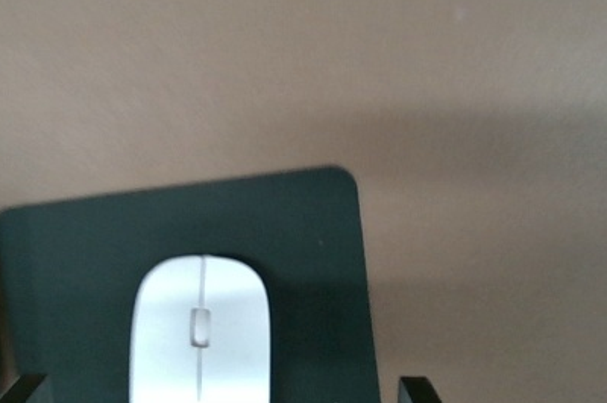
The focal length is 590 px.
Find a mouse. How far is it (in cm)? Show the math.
Position in the image: (201, 317)
Opposite edges: (129, 380), (269, 380)
Size in pixels = 269 - 129 = 140 px
True size ≈ 6.0 cm
Distance from the camera = focal length * true size / size in pixels = 590 * 6.0 / 140 = 25.3 cm
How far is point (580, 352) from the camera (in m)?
0.26
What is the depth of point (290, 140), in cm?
25.0
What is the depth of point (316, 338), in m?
0.26
